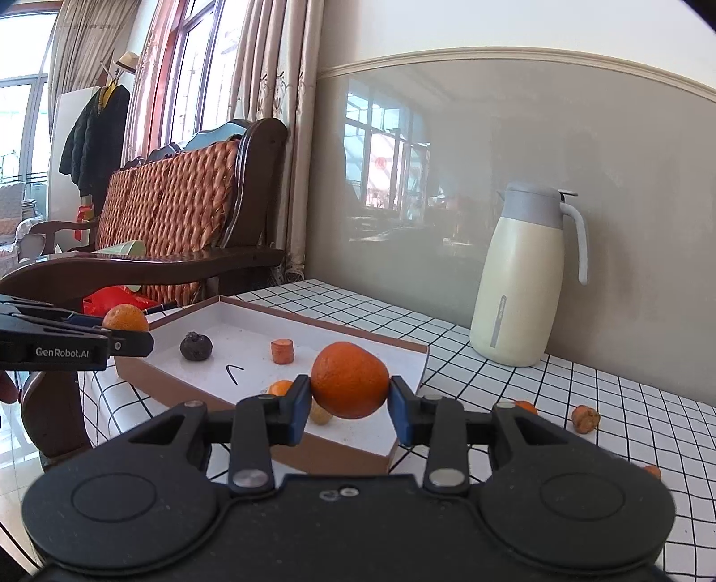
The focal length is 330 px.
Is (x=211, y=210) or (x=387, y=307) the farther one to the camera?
(x=211, y=210)

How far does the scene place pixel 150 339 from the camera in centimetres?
21.5

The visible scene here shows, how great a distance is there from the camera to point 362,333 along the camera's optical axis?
1.419 ft

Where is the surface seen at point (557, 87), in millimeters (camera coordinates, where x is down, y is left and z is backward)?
(-394, -375, -423)

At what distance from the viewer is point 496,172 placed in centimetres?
54.5

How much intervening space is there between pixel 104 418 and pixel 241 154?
2.135 ft

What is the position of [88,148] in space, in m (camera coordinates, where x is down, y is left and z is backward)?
(-1.066, 1.789, -1.563)

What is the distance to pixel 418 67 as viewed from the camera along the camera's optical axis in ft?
1.905

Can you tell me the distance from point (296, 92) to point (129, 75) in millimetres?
1987

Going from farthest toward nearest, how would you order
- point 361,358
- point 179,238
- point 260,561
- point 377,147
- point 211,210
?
point 179,238 > point 211,210 > point 377,147 > point 361,358 > point 260,561

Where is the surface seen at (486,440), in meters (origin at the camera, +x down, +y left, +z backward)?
(0.039, -0.039, -0.086)

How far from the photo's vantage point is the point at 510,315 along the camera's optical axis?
44.3cm

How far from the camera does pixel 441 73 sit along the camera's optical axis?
55.4 cm

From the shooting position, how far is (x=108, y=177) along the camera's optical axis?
1709mm

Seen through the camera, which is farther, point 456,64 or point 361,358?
point 456,64

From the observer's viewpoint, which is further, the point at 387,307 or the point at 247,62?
the point at 247,62

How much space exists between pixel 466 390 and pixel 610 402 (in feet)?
0.767

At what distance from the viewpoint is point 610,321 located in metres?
0.455

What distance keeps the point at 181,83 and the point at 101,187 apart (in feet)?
2.896

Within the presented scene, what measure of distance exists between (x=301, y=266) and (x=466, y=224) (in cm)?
44.0

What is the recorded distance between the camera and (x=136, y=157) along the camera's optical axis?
156.3 cm

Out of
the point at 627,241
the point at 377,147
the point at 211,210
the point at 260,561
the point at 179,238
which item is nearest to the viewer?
the point at 260,561

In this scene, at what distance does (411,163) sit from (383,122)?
124 mm
